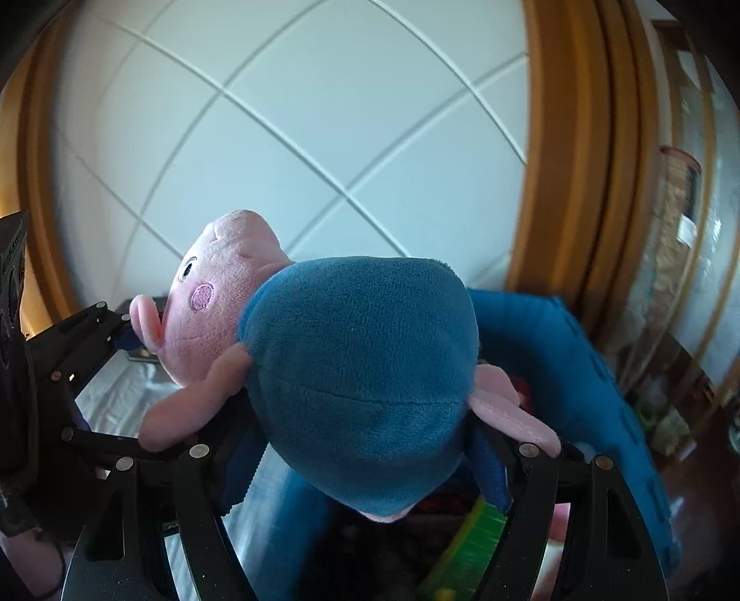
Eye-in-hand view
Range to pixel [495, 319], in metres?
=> Around 0.492 m
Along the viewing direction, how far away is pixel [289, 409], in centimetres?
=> Around 8.5 cm
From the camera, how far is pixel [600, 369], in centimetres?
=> Around 27.6 cm
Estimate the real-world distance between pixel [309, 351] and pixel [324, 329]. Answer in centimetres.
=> Around 0.8 cm
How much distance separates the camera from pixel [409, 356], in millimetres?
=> Around 80 mm
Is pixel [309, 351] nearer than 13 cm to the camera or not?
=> Yes
